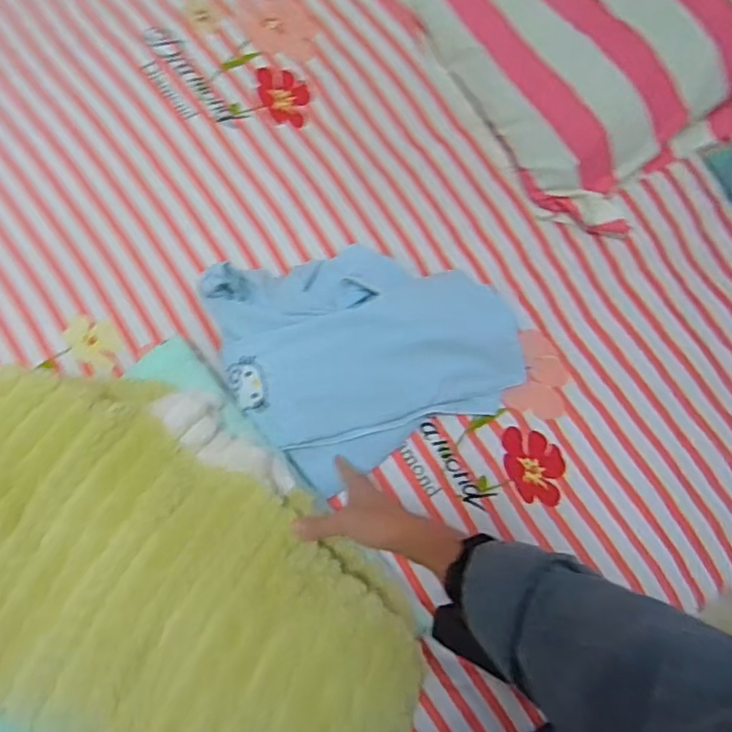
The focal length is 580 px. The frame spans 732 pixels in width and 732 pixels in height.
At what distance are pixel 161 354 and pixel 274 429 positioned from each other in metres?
0.164

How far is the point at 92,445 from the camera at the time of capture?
0.523 meters

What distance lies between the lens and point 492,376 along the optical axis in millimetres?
757

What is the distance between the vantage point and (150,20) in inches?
30.51

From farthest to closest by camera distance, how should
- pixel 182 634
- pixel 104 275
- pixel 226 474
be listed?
pixel 104 275 → pixel 226 474 → pixel 182 634

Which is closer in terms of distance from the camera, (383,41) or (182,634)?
(182,634)

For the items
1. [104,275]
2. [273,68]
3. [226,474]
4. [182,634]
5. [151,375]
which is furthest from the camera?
[273,68]

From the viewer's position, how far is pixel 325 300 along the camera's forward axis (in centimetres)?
71.8

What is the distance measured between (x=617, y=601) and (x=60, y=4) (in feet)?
3.218

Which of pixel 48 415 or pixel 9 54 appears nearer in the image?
pixel 48 415

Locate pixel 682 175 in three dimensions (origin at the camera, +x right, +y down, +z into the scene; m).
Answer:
(0.419, -0.264, 0.861)

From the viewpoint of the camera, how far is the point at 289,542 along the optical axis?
1.793 ft

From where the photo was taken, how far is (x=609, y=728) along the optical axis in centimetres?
34.1

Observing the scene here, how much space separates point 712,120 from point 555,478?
1.772 feet

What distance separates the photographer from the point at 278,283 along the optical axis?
0.735m

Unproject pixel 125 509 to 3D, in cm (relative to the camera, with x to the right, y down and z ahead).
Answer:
(-22.8, 13.4, 51.5)

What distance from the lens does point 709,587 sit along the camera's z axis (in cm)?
80.6

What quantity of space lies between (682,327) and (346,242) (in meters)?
0.458

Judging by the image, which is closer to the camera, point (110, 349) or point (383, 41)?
point (110, 349)

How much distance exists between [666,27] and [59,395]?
0.837 metres

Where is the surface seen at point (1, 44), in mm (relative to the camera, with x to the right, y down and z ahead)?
(-537, -472, 744)

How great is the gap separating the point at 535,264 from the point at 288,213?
1.125 feet

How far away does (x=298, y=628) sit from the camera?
1.687ft
